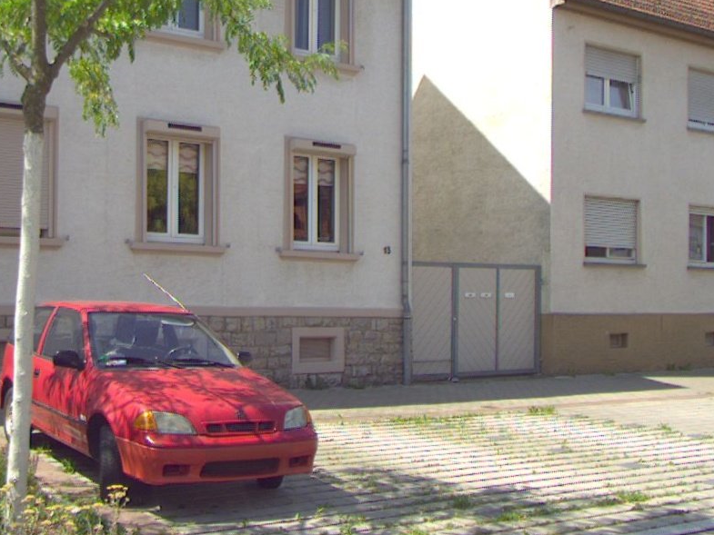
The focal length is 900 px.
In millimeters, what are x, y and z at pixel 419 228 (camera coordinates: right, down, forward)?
(1315, -834, 20664)

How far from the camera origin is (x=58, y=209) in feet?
37.8

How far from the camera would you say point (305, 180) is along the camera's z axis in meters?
14.4

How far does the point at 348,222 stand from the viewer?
1481 centimetres

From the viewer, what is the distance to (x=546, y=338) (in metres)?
17.9

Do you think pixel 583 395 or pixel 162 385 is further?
pixel 583 395

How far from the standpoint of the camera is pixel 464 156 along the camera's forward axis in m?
19.6

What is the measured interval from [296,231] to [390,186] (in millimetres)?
1987

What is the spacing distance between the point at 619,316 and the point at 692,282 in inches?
106

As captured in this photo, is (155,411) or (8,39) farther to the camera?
(155,411)

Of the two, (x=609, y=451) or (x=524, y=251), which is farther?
(x=524, y=251)

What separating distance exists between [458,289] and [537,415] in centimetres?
574

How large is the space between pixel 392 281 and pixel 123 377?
378 inches

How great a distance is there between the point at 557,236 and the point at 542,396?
607cm

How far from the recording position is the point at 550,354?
1792cm

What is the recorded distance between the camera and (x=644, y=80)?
19.9 m

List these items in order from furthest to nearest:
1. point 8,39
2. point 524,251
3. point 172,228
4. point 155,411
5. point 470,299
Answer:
point 524,251
point 470,299
point 172,228
point 155,411
point 8,39

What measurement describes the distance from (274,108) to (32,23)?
905 cm

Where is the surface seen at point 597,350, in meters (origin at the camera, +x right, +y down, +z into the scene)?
(4.62, 1.57, 18.89)

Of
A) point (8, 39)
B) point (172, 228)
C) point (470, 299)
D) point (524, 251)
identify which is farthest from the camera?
point (524, 251)

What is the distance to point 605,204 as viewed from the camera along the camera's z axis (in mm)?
19278

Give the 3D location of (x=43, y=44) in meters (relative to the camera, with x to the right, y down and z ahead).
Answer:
(-1.78, -1.22, 4.89)

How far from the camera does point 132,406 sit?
5892mm
